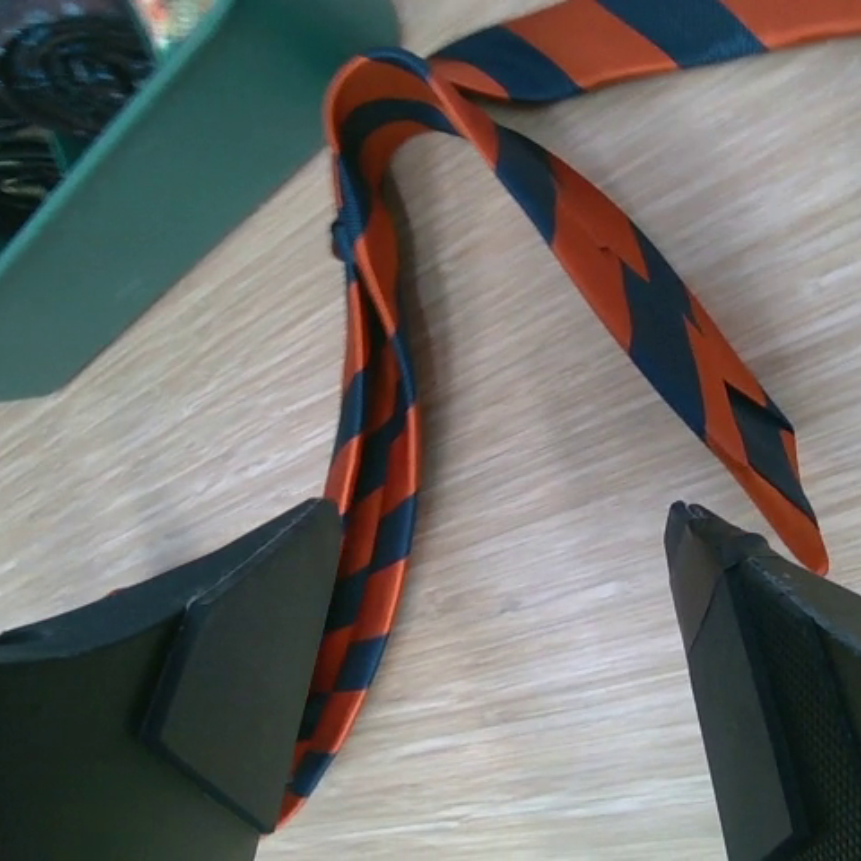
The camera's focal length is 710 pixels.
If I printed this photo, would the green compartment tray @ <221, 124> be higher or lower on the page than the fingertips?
higher
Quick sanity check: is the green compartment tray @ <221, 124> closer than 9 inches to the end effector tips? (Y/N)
Y
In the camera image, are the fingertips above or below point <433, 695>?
above
